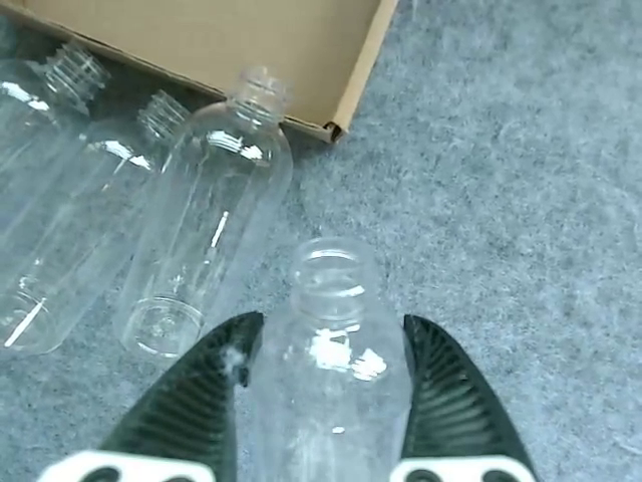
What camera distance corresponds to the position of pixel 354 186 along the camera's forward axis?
0.197 m

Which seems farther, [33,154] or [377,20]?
[33,154]

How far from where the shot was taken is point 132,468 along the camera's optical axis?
0.071 meters

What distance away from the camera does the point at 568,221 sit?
0.201 meters

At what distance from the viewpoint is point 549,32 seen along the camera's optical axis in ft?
0.638

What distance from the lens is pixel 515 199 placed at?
20.0 cm

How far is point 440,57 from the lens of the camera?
194mm

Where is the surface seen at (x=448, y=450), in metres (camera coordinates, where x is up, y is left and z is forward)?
(-0.036, -0.020, 0.079)

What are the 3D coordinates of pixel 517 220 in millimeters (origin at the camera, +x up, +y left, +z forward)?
(9, -82, 200)

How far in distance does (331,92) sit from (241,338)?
12.2cm

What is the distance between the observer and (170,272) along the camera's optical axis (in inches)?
7.81

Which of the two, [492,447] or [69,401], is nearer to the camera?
[492,447]

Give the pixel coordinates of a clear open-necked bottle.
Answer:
(331, 383)

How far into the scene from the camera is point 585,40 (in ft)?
0.640

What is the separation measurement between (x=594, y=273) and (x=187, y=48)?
0.202 m

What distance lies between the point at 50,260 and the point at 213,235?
7.1cm

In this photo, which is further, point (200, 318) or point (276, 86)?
point (200, 318)

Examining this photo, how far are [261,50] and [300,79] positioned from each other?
20 mm
